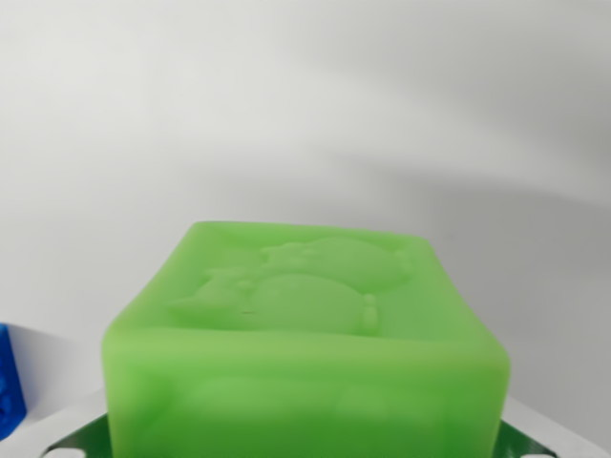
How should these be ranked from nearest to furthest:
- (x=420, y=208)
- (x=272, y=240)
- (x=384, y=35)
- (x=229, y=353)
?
1. (x=229, y=353)
2. (x=272, y=240)
3. (x=384, y=35)
4. (x=420, y=208)

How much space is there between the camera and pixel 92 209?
21.5 centimetres

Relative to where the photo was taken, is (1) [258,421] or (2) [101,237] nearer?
(1) [258,421]

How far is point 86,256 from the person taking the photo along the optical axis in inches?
8.75

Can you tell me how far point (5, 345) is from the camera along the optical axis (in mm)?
232

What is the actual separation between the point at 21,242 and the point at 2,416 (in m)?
0.086

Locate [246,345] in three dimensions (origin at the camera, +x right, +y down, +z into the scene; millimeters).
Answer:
(-9, 17, 69)

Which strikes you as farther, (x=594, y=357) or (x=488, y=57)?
(x=594, y=357)

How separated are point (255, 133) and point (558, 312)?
6.35 inches

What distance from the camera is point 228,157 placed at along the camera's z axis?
0.208 metres

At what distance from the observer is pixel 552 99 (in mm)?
199

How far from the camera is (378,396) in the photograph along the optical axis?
0.070m

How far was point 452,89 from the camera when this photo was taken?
198 millimetres

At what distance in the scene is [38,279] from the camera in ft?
0.741

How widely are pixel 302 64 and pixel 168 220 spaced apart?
89 millimetres

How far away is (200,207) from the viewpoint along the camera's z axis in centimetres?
21.4

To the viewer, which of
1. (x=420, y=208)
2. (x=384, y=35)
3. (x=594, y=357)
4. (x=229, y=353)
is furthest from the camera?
(x=594, y=357)

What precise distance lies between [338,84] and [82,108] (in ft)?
0.350

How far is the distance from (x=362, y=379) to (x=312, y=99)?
15.1cm

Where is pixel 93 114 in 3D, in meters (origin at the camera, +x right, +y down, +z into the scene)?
(-0.092, -0.049, 0.203)

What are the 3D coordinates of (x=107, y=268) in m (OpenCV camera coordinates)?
(-0.095, 0.018, 0.224)

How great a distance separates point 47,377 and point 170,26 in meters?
0.178

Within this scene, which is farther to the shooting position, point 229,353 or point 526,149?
point 526,149
